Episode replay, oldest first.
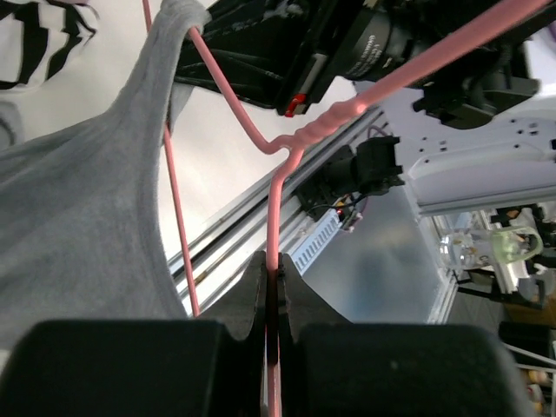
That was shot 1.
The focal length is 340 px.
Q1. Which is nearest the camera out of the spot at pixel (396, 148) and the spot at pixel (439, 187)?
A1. Going with the spot at pixel (396, 148).

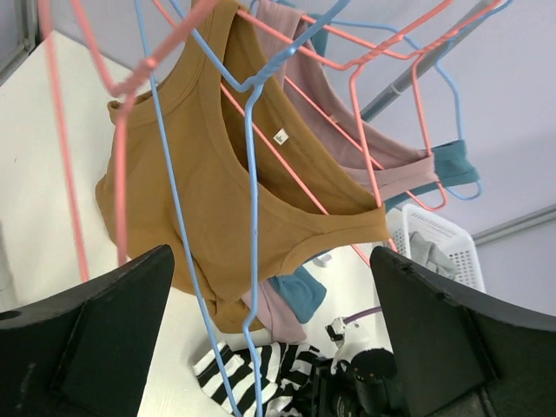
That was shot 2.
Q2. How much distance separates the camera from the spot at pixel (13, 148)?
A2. Maybe 20.3 in.

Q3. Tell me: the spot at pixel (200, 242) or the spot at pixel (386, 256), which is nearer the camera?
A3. Closer: the spot at pixel (386, 256)

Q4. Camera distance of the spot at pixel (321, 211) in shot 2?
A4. Roughly 14.5 in from the viewpoint.

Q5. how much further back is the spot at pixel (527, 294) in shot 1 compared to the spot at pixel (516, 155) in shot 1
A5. The gap is 39.9 in.

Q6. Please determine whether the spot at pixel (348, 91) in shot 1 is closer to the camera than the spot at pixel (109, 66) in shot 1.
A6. no

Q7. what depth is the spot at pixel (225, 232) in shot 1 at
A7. Looks like 18.3 in.

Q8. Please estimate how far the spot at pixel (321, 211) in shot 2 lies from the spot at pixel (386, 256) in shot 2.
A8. Estimated: 9.2 in.

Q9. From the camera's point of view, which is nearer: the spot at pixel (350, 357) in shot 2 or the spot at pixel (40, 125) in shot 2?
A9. The spot at pixel (350, 357) in shot 2 is closer to the camera.

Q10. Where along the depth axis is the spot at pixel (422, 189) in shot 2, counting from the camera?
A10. 18.8 in from the camera.

